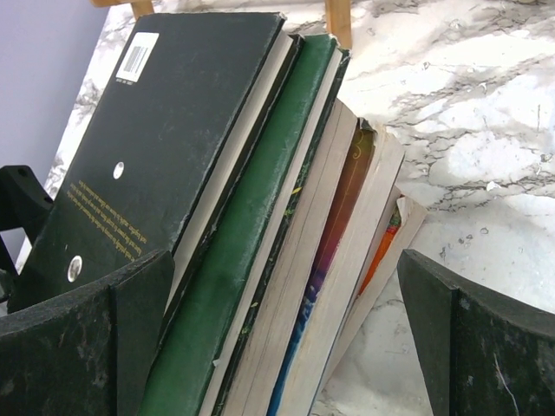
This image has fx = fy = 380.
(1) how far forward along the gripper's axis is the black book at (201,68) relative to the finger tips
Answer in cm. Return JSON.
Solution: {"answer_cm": 9}
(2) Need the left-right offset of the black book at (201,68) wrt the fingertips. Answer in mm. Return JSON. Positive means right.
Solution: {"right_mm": -39}
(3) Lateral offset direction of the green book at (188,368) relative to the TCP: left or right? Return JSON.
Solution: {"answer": "left"}
